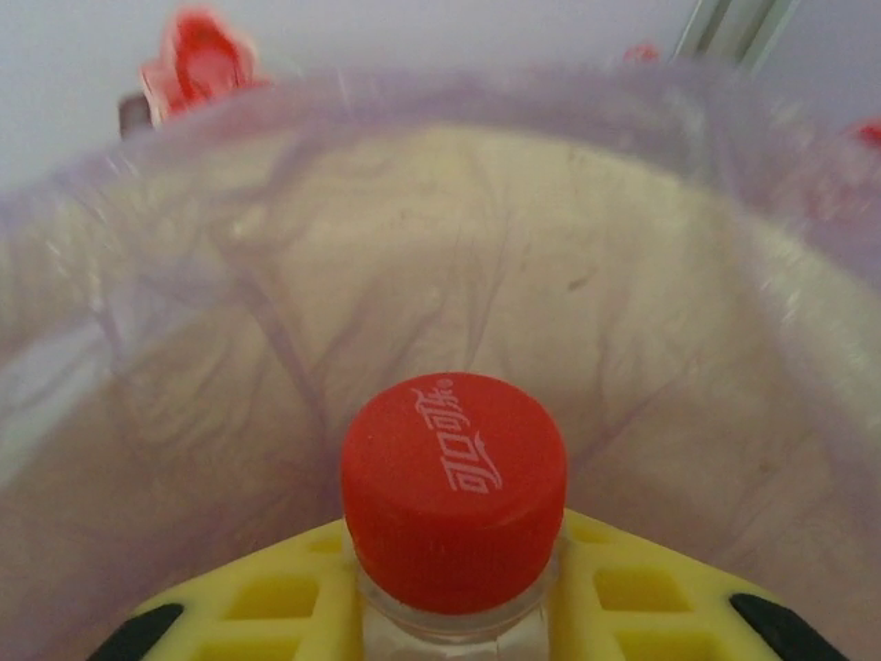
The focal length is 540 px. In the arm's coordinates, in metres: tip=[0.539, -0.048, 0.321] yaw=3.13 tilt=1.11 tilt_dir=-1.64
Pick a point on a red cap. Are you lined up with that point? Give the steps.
Red cap: at (454, 457)
Going straight down, the gripper lands at: (454, 541)
Error right in the image ≈ -0.004 m
Error up in the image ≈ -0.002 m
Image right, in the arm's axes = (cos(yaw), sin(yaw)) = (cos(3.13), sin(3.13)) = (-1.000, 0.012)
Image up, in the arm's axes = (-sin(yaw), cos(yaw)) = (-0.012, -1.000)
Move = error right × image right + error up × image up = -0.004 × (-1.000, 0.012) + (-0.002) × (-0.012, -1.000) = (0.004, 0.002) m
New position = tip + move = (0.539, -0.048) + (0.004, 0.002) = (0.543, -0.046) m
Distance to move = √(0.004² + 0.002²) = 0.004 m
Lined up (within 0.02 m)? 0.004 < 0.02, so yes
